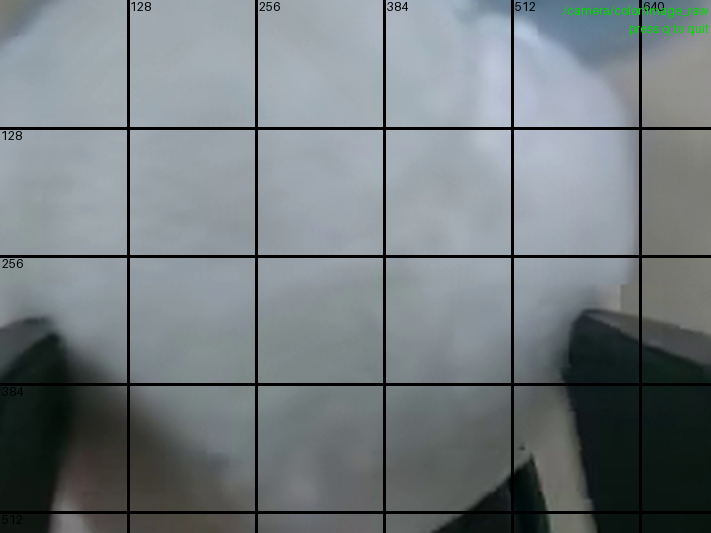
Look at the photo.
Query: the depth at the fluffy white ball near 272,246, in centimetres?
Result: 9.3 cm
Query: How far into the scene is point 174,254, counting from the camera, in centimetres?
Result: 9.3 cm
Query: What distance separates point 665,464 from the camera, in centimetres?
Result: 8.8 cm
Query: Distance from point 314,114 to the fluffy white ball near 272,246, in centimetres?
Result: 1.2 cm
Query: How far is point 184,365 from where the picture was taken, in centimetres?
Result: 9.4 cm
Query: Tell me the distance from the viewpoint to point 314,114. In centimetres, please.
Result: 9.3 cm
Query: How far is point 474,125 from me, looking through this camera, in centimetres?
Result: 9.7 cm
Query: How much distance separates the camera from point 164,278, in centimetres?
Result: 9.3 cm
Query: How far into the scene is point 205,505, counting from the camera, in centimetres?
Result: 9.8 cm
